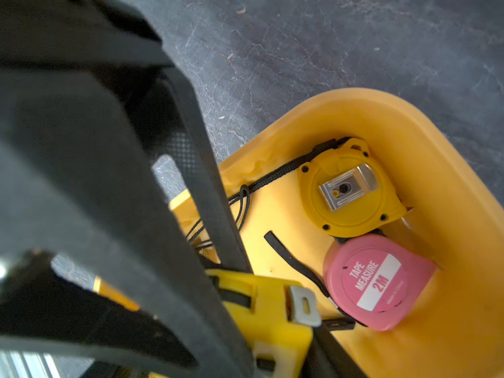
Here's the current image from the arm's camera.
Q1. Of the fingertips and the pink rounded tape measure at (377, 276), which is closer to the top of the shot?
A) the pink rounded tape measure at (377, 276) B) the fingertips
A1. A

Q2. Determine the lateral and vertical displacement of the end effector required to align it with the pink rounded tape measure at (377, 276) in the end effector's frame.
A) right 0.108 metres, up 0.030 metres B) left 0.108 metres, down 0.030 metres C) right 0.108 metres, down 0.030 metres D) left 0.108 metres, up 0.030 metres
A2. C

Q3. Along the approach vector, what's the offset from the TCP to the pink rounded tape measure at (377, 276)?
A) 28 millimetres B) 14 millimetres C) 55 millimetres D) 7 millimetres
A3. C

